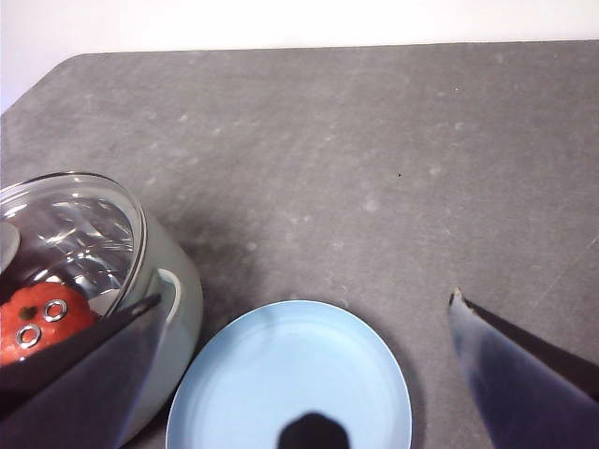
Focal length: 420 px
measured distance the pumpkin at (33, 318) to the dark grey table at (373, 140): 0.418 meters.
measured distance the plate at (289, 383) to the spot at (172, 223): 0.266 meters.
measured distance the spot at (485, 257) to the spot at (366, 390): 0.173 meters.
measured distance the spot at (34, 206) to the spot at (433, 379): 0.400 meters.
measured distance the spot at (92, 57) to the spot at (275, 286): 0.761 meters.
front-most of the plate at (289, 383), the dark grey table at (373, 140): The plate.
